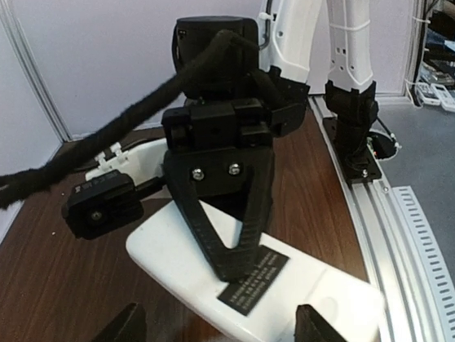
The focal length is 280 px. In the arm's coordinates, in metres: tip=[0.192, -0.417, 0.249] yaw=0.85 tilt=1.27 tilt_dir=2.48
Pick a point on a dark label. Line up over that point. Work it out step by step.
Dark label: at (241, 295)
Going straight down, the gripper lands at: (226, 329)
Gap right in the image ~ 0.007 m
Gap up in the image ~ 0.015 m
Image right, in the arm's axes = (cos(yaw), sin(yaw)) = (cos(0.85), sin(0.85)) = (0.660, 0.751)
Image up, in the arm's axes = (-sin(yaw), cos(yaw)) = (-0.751, 0.660)
Move = gap right * image right + gap up * image up = 0.007 * (0.660, 0.751) + 0.015 * (-0.751, 0.660) = (-0.007, 0.015) m
Target = tip + move = (0.192, -0.417) + (-0.007, 0.015) = (0.185, -0.402) m
Distance to move = sqrt((-0.007)**2 + 0.015**2) = 0.017 m
Lined up before the move (within 0.02 m)? 0.017 < 0.02, so yes
